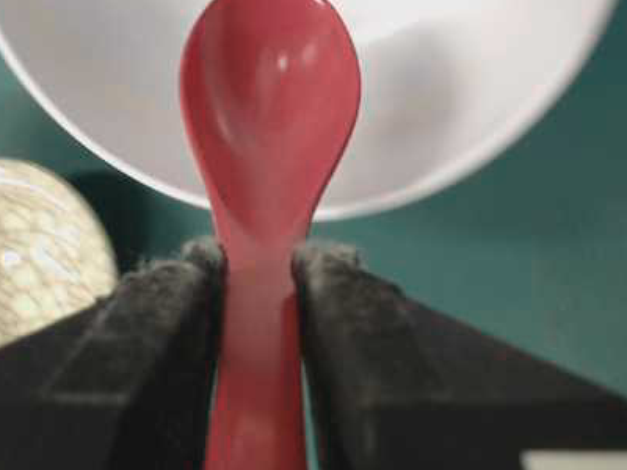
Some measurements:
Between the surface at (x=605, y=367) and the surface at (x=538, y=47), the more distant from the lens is the surface at (x=605, y=367).
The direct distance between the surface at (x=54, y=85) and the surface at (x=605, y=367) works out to eighteen centimetres.
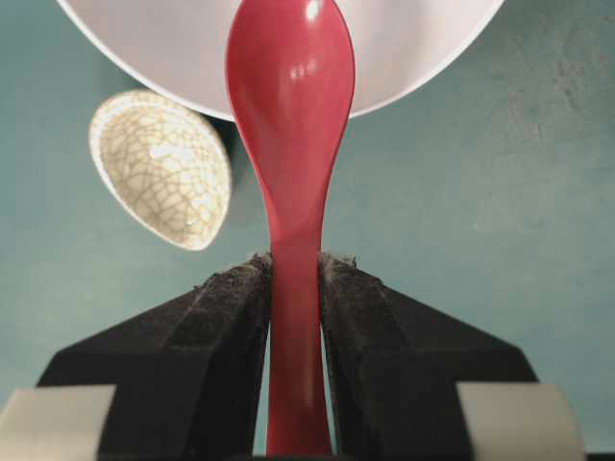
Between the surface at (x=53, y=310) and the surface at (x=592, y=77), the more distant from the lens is the surface at (x=53, y=310).
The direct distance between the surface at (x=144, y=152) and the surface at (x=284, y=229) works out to sixteen centimetres.
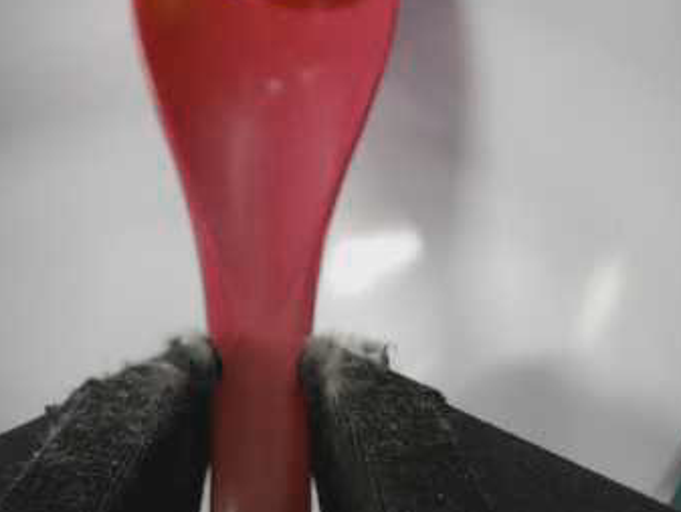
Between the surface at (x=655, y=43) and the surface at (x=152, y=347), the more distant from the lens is the surface at (x=152, y=347).
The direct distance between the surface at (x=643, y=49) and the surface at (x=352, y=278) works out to seven centimetres.
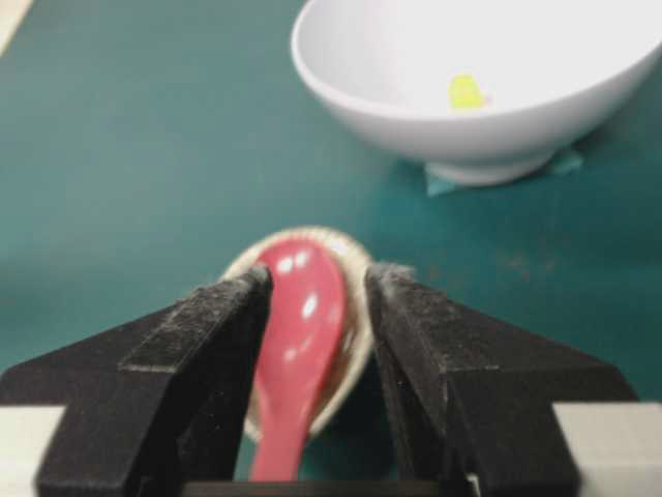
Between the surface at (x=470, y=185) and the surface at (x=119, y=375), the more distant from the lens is the surface at (x=470, y=185).
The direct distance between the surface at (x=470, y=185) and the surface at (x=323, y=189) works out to seven centimetres.
